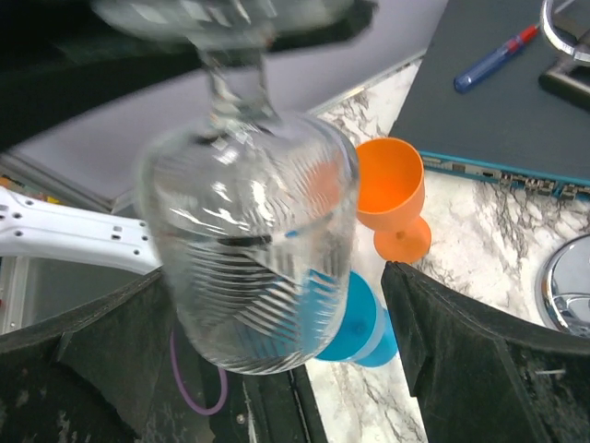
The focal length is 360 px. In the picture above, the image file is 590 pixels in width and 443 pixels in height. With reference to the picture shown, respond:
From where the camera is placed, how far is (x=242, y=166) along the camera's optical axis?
92 millimetres

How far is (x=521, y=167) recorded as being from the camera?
0.420 m

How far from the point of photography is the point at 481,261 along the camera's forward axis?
43.5 cm

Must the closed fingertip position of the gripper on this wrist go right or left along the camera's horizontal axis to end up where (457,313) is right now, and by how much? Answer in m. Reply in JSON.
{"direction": "right", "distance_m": 0.046}

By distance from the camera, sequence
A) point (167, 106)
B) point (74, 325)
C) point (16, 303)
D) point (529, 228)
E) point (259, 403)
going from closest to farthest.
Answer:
1. point (74, 325)
2. point (529, 228)
3. point (259, 403)
4. point (167, 106)
5. point (16, 303)

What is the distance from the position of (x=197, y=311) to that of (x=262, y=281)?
28mm

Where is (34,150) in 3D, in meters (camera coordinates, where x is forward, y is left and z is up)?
(0.599, 0.442, 0.123)

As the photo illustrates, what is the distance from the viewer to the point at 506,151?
0.434m

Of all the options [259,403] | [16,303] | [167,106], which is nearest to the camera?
[259,403]

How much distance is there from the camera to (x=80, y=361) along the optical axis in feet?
0.270

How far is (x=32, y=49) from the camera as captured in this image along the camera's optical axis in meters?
0.091

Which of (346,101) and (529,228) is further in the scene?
(346,101)

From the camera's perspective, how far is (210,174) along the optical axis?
9.3 centimetres

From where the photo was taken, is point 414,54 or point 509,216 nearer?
point 509,216

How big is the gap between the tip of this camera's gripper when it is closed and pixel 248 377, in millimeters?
385

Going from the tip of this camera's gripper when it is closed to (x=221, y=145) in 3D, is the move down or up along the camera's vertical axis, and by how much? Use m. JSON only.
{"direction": "up", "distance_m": 0.040}

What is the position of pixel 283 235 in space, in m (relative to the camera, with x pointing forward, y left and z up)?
(0.090, 0.004, -0.003)

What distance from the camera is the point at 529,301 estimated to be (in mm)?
399

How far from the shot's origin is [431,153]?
0.471 m

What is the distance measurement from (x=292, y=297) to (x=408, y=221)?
28.2cm

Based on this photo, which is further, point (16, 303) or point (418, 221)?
point (16, 303)

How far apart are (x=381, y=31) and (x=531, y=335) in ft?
2.051

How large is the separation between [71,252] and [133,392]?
326 millimetres

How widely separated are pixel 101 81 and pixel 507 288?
44.6 centimetres

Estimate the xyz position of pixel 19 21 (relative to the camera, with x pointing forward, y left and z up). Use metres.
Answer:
(0.098, 0.076, 0.055)

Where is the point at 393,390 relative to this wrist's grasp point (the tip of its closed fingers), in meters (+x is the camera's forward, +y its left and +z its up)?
(0.265, -0.116, -0.173)

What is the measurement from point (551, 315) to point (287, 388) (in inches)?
12.45
